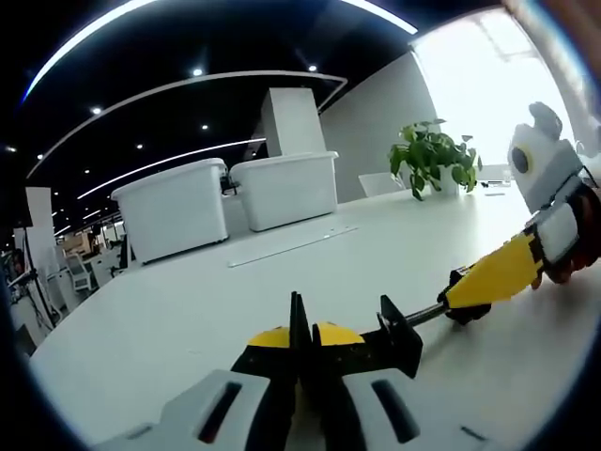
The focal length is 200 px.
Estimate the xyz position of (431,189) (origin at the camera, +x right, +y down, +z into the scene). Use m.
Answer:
(0.530, -0.163, 0.713)

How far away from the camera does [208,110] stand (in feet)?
9.728

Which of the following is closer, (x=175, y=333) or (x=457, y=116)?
(x=175, y=333)

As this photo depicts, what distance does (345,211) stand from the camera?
0.739 m

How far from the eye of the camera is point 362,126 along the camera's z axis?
2.965 metres

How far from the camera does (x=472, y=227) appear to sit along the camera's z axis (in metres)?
0.263

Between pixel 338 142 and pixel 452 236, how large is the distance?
3.882 m

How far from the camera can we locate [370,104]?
2.635 meters

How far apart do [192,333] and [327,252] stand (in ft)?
0.792

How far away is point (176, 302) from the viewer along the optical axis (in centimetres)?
22.6

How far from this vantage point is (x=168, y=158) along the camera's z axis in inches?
153.69

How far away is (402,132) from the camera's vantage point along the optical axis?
0.691 meters

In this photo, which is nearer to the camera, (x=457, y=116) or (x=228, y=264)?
(x=228, y=264)

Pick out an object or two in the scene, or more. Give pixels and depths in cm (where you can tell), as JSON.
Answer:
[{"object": "white desktop", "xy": [188, 310], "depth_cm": 20.1}, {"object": "long pale strip", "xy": [291, 246], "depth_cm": 41.1}, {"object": "potted plant", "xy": [432, 155], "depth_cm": 58.2}, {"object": "yellow handle", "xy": [493, 274]}]

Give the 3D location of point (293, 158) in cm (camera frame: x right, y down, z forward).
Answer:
(-4.7, -24.1, 66.0)

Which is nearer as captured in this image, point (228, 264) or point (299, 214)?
point (228, 264)

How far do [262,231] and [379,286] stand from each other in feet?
1.800

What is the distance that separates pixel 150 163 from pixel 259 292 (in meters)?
5.449
